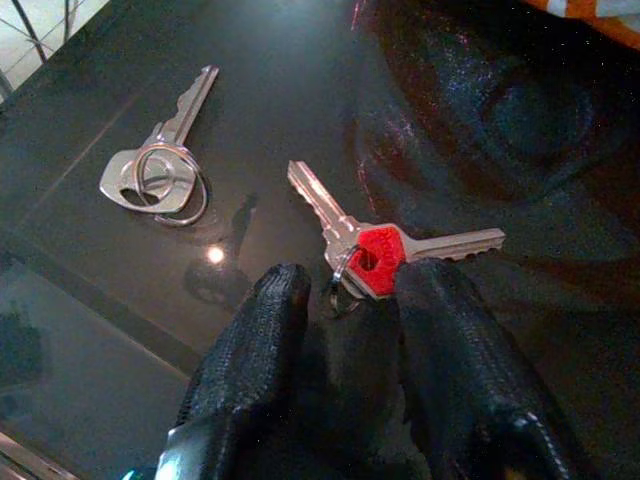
the depth at the point at <211, 38>?
Answer:
15.6 centimeters.
Need depth of the point at <451, 345> from the camera.
Answer:
7.0 centimeters.
how far away is the point at <633, 334> from the camera in this shot
Answer:
11.9 centimeters.
Camera-to-point at <425, 121> range?
Answer:
14.9 centimeters.
Camera-to-point at <584, 355> range?
Answer:
11.6 centimeters.
Quick one: the point at <490, 242> or the point at <305, 80>, which is farther out from the camera?
Answer:
The point at <305, 80>.
